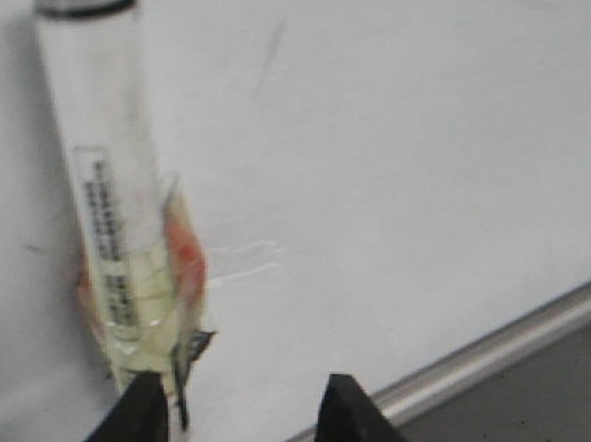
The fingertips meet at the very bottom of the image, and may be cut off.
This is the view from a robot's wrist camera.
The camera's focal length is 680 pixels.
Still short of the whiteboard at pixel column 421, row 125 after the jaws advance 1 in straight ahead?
yes

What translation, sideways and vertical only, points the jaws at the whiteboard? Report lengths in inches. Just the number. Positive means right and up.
(+1.8, +1.4)

